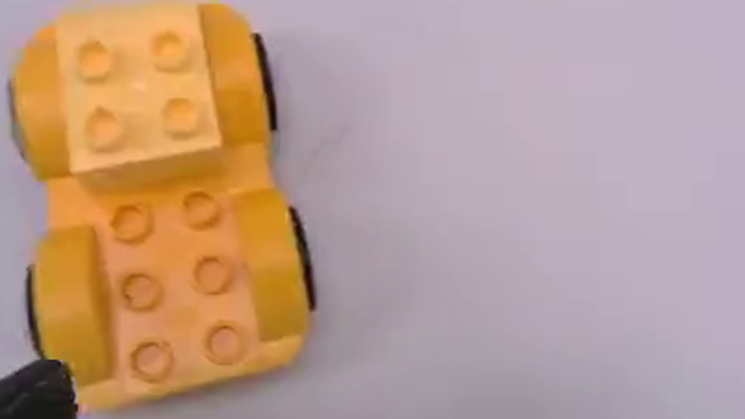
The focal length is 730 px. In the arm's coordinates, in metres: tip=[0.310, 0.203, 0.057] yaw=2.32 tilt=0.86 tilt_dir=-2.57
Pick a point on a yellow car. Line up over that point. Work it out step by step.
Yellow car: at (169, 275)
Going straight down, the gripper lands at: (350, 410)
Offset right in the picture ≈ -0.045 m
Offset up in the picture ≈ 0.028 m
Picture right, in the arm's axes = (cos(yaw), sin(yaw)) = (cos(2.32), sin(2.32)) = (-0.681, 0.732)
Picture up, in the arm's axes = (-sin(yaw), cos(yaw)) = (-0.732, -0.681)
Move = offset right × picture right + offset up × picture up = -0.045 × (-0.681, 0.732) + 0.028 × (-0.732, -0.681) = (0.010, -0.052) m
New position = tip + move = (0.310, 0.203) + (0.010, -0.052) = (0.320, 0.151) m
Distance to move = √(0.010² + (-0.052)²) = 0.053 m
Already lined up (within 0.02 m)? 0.053 ≥ 0.02, so no
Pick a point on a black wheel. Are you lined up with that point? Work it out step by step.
Black wheel: at (297, 225)
Going straight down, the gripper lands at: (350, 410)
Offset right in the picture ≈ -0.016 m
Offset up in the picture ≈ 0.041 m
Picture right, in the arm's axes = (cos(yaw), sin(yaw)) = (cos(2.32), sin(2.32)) = (-0.681, 0.732)
Picture up, in the arm's axes = (-sin(yaw), cos(yaw)) = (-0.732, -0.681)
Move = offset right × picture right + offset up × picture up = -0.016 × (-0.681, 0.732) + 0.041 × (-0.732, -0.681) = (-0.019, -0.040) m
New position = tip + move = (0.310, 0.203) + (-0.019, -0.040) = (0.291, 0.163) m
Distance to move = √((-0.019)² + (-0.040)²) = 0.044 m
Lined up (within 0.02 m)? 0.044 ≥ 0.02, so no
